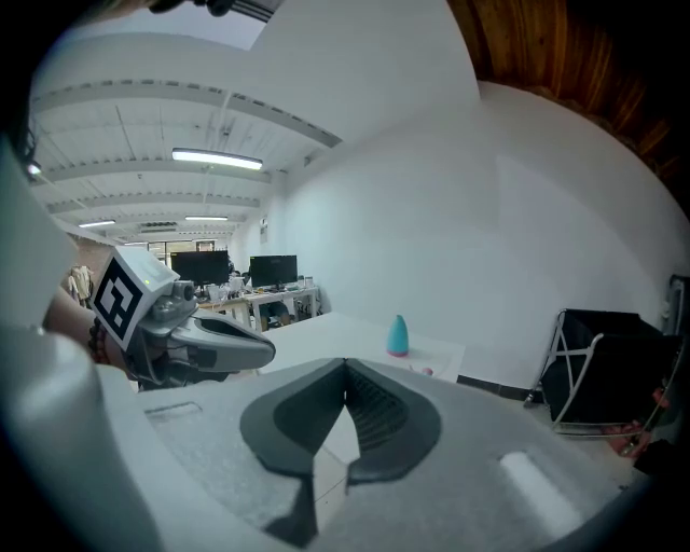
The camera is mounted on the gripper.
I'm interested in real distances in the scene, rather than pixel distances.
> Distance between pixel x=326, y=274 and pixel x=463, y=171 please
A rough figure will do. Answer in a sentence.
As the crow flies, pixel x=326, y=274 to pixel x=463, y=171 is 1.8 m.
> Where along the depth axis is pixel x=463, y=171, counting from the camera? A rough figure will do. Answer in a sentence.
In this image, the depth of pixel x=463, y=171 is roughly 1.0 m.
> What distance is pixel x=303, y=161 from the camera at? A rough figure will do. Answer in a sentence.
Looking through the camera, pixel x=303, y=161 is about 2.3 m away.
